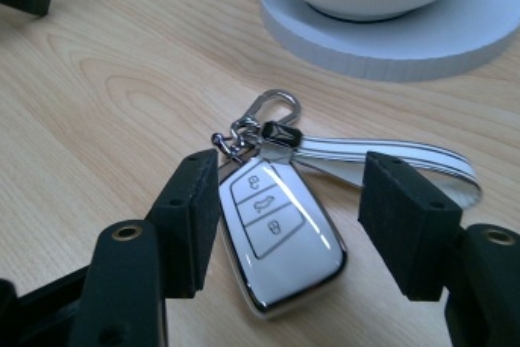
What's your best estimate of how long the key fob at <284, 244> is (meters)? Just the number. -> 0.056
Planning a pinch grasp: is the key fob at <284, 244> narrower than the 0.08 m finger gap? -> Yes.
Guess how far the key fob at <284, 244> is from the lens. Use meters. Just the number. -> 0.119
